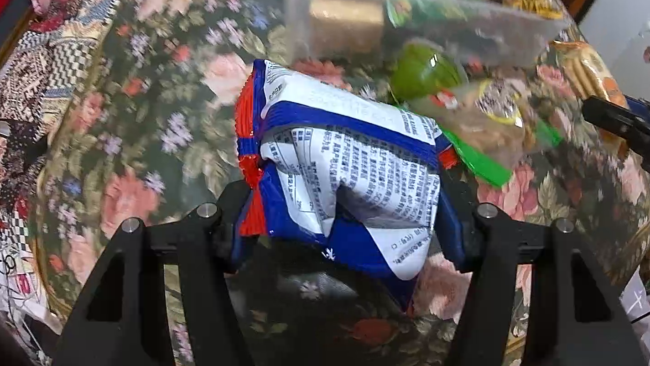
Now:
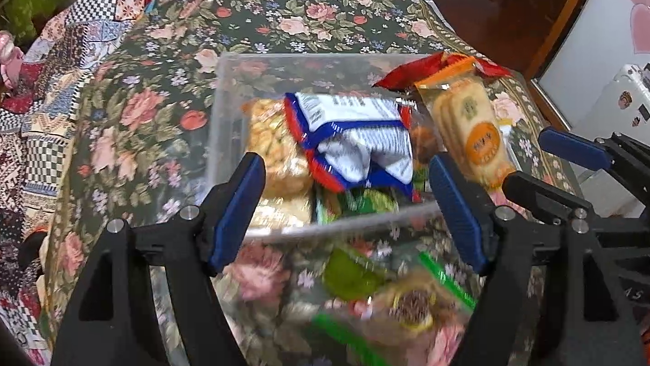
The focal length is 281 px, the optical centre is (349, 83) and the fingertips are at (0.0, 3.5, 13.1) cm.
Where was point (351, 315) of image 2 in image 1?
[437, 104]
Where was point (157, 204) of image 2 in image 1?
[211, 22]
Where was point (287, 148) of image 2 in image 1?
out of view
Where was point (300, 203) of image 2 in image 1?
[371, 6]
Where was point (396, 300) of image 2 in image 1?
[481, 90]
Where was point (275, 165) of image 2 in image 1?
out of view
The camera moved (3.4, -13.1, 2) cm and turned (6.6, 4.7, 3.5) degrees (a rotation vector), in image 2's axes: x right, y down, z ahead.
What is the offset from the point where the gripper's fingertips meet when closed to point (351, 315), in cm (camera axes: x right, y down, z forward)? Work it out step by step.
In image 1: (437, 104)
Lens distortion: too large to triangulate
Depth ≈ 14.2 cm
Right of the camera ≈ 0.1 cm
Down from the camera ≈ 15.7 cm
From the fingertips = (right, down, depth) − fingertips = (0.1, 15.7, 14.2) − (0.0, 3.5, 13.1) = (0.1, 12.2, 1.1) cm
Between the fingers? no
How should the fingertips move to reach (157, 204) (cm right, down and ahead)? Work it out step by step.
In image 1: (211, 22)
Lens distortion: too large to triangulate
Depth ≈ 19.7 cm
Right of the camera ≈ -17.8 cm
Down from the camera ≈ 11.1 cm
From the fingertips = (right, down, depth) − fingertips = (-17.8, 11.1, 19.7) − (0.0, 3.5, 13.1) = (-17.8, 7.6, 6.6) cm
Between the fingers? no
